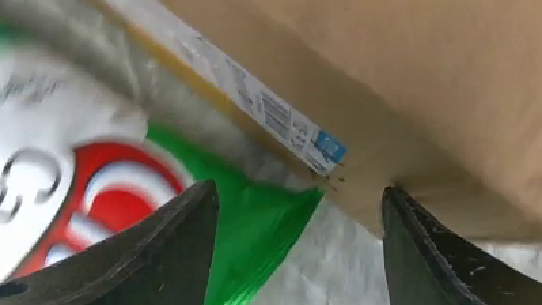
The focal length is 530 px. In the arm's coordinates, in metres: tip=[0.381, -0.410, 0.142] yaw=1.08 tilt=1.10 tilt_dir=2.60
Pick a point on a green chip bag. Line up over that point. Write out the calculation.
Green chip bag: at (21, 164)
Going straight down, the gripper lands at: (291, 214)
Gap right in the picture ≈ -0.096 m
Gap up in the picture ≈ 0.014 m
Picture right, in the arm's axes = (cos(yaw), sin(yaw)) = (cos(1.08), sin(1.08)) = (0.471, 0.882)
Picture up, in the arm's axes = (-sin(yaw), cos(yaw)) = (-0.882, 0.471)
Move = gap right · picture right + gap up · picture up = -0.096 · (0.471, 0.882) + 0.014 · (-0.882, 0.471) = (-0.058, -0.078) m
Goal = tip + move = (0.381, -0.410) + (-0.058, -0.078) = (0.323, -0.488) m
Distance to move = √((-0.058)² + (-0.078)²) = 0.097 m
Lined up before the move (within 0.02 m)? 0.097 ≥ 0.02, so no
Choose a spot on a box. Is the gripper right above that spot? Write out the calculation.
Box: at (472, 4)
Going straight down, the gripper lands at: (291, 214)
Gap right in the picture ≈ 0.028 m
Gap up in the picture ≈ 0.030 m
Picture right, in the arm's axes = (cos(yaw), sin(yaw)) = (cos(1.08), sin(1.08)) = (0.471, 0.882)
Picture up, in the arm's axes = (-sin(yaw), cos(yaw)) = (-0.882, 0.471)
Move = gap right · picture right + gap up · picture up = 0.028 · (0.471, 0.882) + 0.030 · (-0.882, 0.471) = (-0.013, 0.039) m
Goal = tip + move = (0.381, -0.410) + (-0.013, 0.039) = (0.368, -0.371) m
Distance to move = √((-0.013)² + 0.039²) = 0.041 m
Lined up (within 0.02 m)? 0.041 ≥ 0.02, so no
